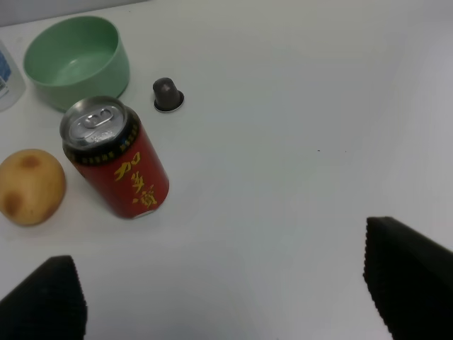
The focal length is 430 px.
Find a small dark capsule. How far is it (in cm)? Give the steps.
Position in the image: (168, 94)
Endpoints: (167, 77), (170, 111)
Size in pixels = √((170 - 167)² + (111 - 77)²) = 34 px
True size ≈ 3.9 cm
Depth = focal length × true size / size in pixels = 430 × 3.9 / 34 = 49.3 cm
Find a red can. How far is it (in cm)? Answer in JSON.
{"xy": [117, 159], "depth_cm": 34.4}
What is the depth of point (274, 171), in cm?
42.9
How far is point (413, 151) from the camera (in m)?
0.424
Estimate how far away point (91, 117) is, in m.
0.351
